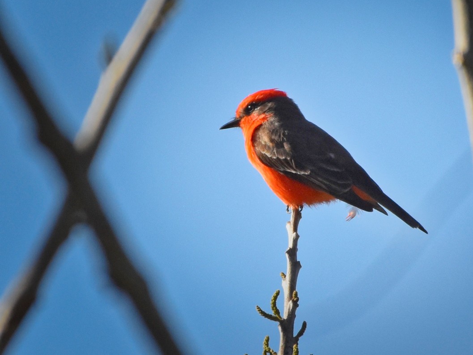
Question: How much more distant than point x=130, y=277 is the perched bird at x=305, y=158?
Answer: Approximately 28.2 cm.

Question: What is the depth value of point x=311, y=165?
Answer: Approximately 49.5 cm.

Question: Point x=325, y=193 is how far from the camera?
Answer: Approximately 48.6 cm.

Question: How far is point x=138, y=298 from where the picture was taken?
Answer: Approximately 21.7 cm.

